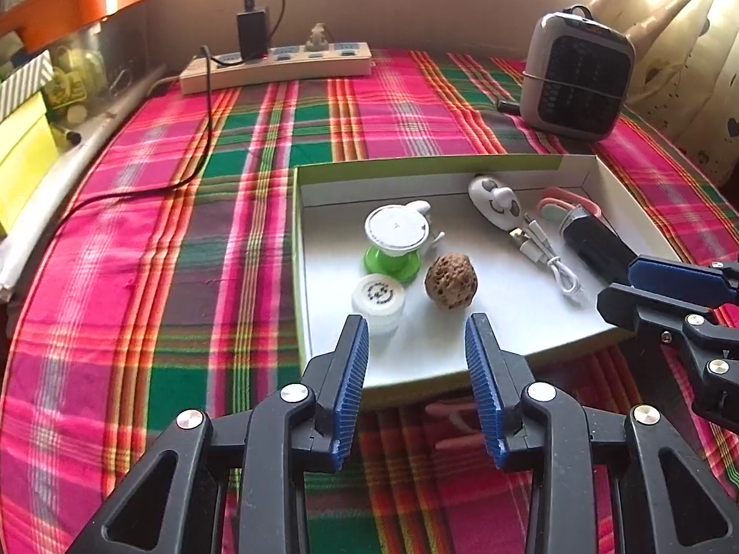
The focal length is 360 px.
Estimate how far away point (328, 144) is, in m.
0.30
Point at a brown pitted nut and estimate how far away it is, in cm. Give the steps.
Location: (450, 279)
Edge pixels: (445, 254), (456, 309)
Apparent size = √((456 − 445)² + (309 − 254)²) = 56 px
Physical size ≈ 2.9 cm
Distance = focal length × physical size / apparent size = 360 × 2.9 / 56 = 18.6 cm
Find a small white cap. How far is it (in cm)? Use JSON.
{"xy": [378, 298], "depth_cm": 17.3}
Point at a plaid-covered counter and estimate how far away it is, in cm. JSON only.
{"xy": [196, 246], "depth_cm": 20.6}
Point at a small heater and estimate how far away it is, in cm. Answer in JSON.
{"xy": [580, 75], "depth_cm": 30.7}
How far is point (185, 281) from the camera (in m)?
0.19
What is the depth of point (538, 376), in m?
0.17
